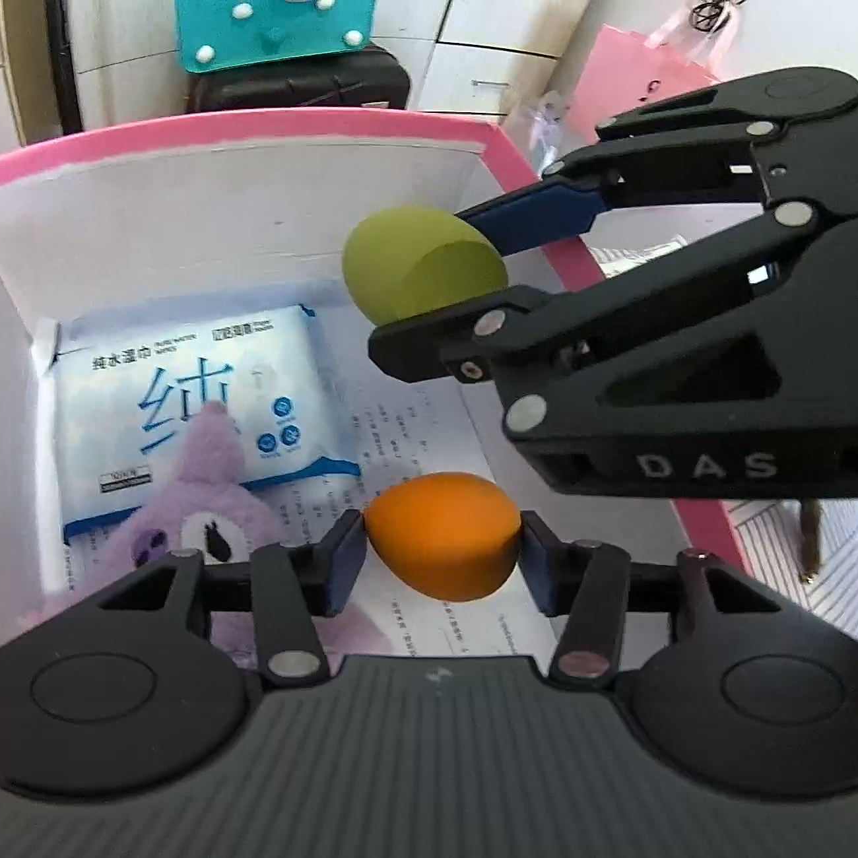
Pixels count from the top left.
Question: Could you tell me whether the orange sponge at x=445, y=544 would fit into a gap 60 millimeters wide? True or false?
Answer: true

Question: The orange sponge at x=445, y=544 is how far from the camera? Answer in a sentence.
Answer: The range from the camera to the orange sponge at x=445, y=544 is 130 millimeters.

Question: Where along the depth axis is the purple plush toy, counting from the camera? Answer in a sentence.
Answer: Seen from the camera, the purple plush toy lies at a depth of 143 millimeters.

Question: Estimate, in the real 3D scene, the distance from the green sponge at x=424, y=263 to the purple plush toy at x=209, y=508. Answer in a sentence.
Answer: As the crow flies, the green sponge at x=424, y=263 to the purple plush toy is 99 millimeters.

